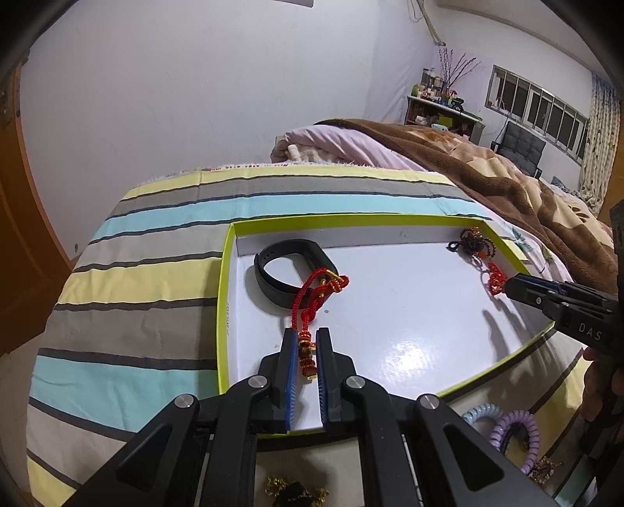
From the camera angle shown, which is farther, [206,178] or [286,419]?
[206,178]

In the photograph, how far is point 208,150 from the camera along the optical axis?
1015mm

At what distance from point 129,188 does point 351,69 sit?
1.55m

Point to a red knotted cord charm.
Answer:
[312,308]

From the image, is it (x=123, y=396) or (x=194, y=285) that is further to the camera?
(x=194, y=285)

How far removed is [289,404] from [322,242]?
157 millimetres

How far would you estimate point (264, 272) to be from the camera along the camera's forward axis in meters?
0.17

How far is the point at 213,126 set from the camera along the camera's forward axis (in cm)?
95.3

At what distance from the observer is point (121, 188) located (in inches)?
32.06

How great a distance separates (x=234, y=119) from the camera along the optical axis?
3.266ft

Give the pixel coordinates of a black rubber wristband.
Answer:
[272, 272]

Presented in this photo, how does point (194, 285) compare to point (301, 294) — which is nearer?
point (301, 294)

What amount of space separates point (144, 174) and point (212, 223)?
1.00 meters

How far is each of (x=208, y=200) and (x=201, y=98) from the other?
0.97 meters

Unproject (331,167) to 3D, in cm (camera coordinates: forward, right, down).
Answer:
(35.6, 3.5, -16.8)

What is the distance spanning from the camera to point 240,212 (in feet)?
0.83

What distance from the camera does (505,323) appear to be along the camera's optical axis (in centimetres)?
16.5

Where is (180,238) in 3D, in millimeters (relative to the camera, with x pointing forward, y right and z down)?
(215, -130, -34)

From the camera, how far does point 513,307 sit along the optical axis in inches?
7.06
